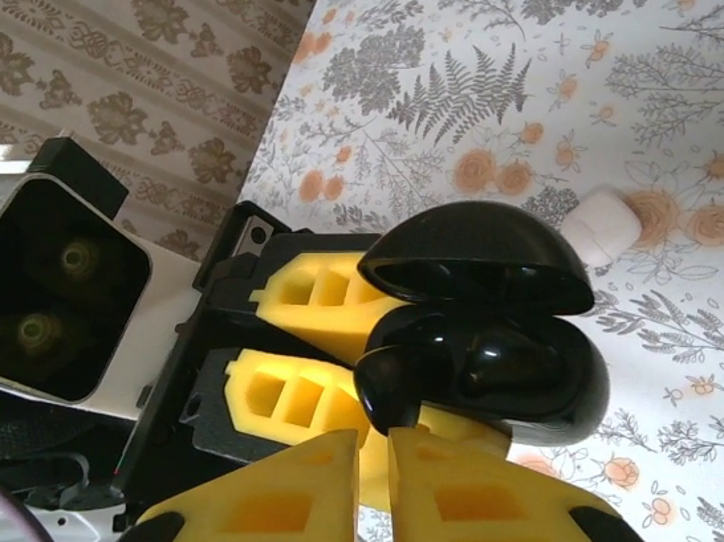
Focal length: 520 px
viewer distance to the spot at pixel x=532, y=271:
0.088 meters
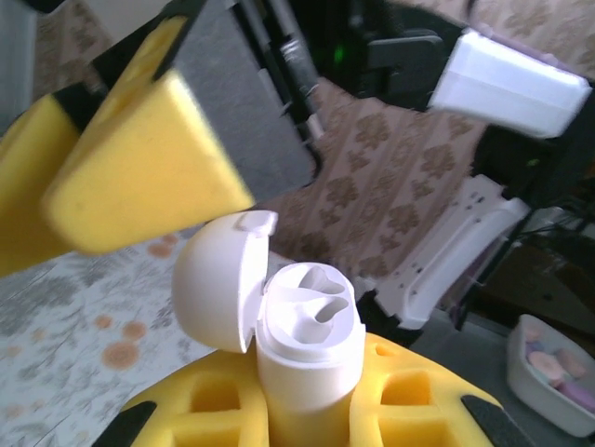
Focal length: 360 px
viewer distance to the spot at pixel x=372, y=222:
0.764 meters
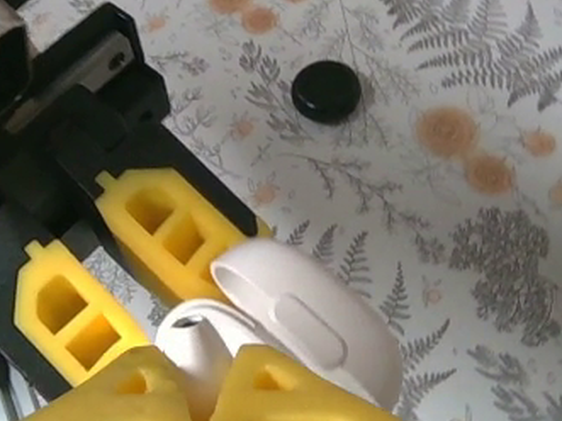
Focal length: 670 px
viewer distance to the spot at pixel x=123, y=157:
0.151 meters
